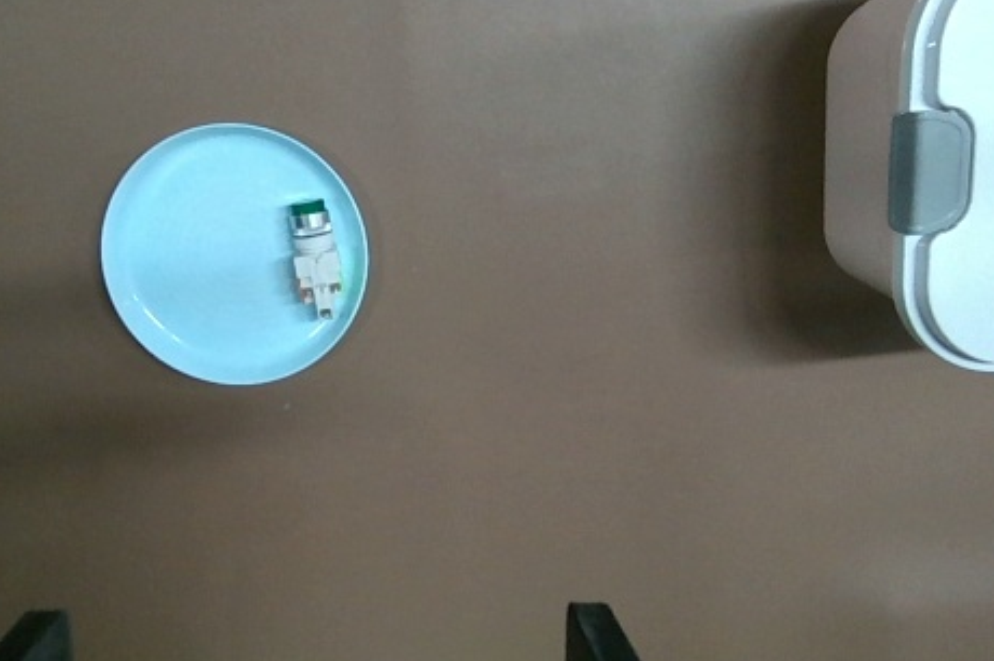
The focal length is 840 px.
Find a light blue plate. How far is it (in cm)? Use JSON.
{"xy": [193, 234], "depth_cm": 59.0}
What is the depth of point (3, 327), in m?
0.608
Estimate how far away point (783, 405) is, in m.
0.630
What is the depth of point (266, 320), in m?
0.606
